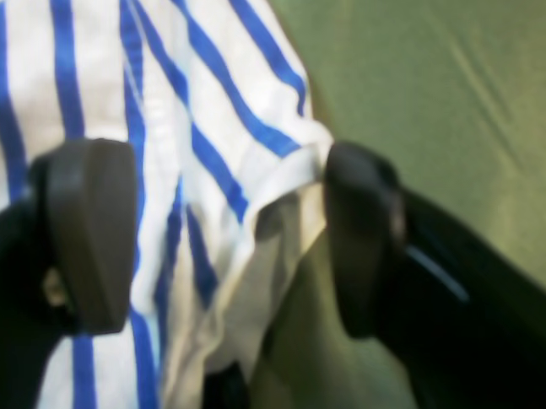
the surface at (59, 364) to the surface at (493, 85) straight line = 15.3 cm
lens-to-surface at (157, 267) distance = 12.8 cm
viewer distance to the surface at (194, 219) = 13.1 cm
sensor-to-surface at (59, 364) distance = 13.4 cm
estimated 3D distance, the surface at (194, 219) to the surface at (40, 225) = 5.5 cm
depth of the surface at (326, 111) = 14.3 cm
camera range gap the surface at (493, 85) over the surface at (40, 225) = 6.1 cm
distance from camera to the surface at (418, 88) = 14.2 cm
